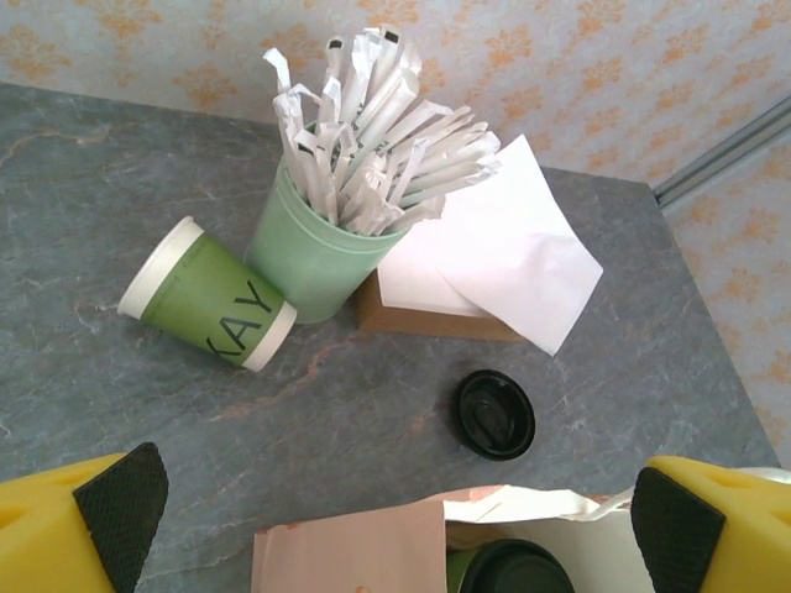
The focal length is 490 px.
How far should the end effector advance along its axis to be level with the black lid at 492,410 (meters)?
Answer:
0.327 m.
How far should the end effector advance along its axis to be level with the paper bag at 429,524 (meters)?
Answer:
0.042 m.
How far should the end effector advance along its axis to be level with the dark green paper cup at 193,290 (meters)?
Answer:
0.240 m.
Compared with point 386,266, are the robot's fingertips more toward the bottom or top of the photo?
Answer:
Bottom.
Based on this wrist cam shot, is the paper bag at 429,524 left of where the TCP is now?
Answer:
No.
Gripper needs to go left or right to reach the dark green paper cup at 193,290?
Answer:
Left.
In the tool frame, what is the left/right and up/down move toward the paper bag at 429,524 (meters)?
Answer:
Right by 0.011 m / down by 0.065 m.
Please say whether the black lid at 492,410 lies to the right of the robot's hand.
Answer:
Yes.
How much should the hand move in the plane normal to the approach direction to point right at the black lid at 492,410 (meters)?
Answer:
Right by 0.099 m / down by 0.247 m.
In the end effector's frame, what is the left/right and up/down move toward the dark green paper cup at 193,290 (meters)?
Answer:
Left by 0.144 m / down by 0.073 m.
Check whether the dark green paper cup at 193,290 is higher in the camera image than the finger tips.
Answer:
Yes.
